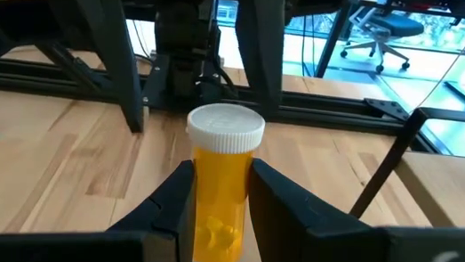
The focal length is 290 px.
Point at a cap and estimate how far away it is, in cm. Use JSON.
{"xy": [224, 126], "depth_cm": 9.4}
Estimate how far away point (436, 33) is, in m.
3.06
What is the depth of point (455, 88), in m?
2.72
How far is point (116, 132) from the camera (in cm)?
40.5
